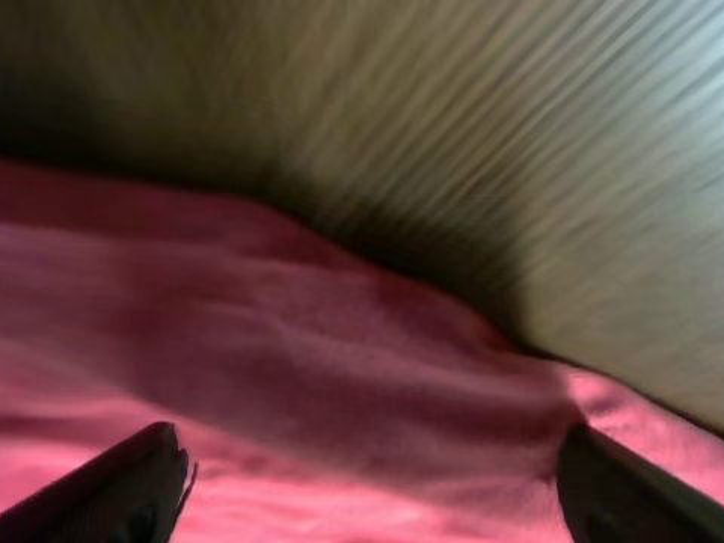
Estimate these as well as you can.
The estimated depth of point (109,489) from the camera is 69 millimetres.
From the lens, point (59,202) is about 77 millimetres away.
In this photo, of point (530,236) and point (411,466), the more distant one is point (411,466).
